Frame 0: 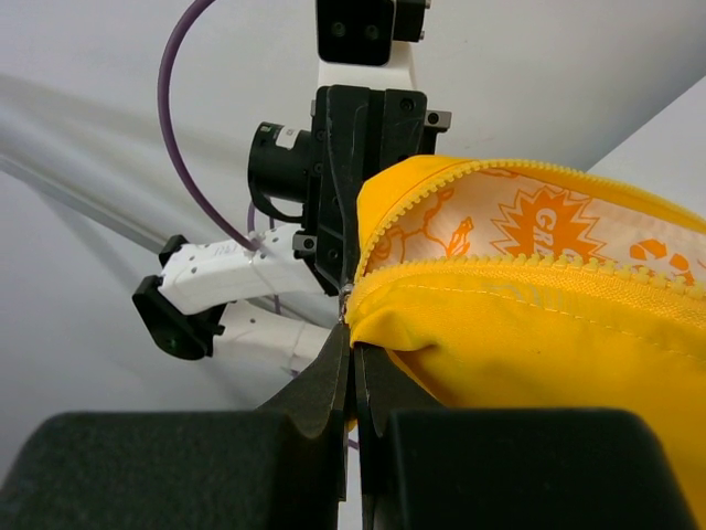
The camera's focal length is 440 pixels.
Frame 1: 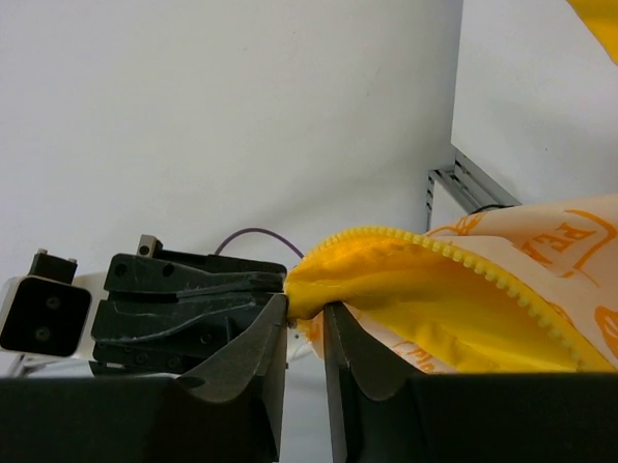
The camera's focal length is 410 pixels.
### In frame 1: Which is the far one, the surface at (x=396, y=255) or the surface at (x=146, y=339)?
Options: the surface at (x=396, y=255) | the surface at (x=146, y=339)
the surface at (x=146, y=339)

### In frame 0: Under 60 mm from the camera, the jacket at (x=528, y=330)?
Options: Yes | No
No

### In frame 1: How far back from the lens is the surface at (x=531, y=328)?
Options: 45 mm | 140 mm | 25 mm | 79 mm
140 mm

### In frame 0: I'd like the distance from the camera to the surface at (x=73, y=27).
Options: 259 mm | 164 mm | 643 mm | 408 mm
643 mm

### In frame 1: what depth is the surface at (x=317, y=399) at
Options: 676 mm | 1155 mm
1155 mm

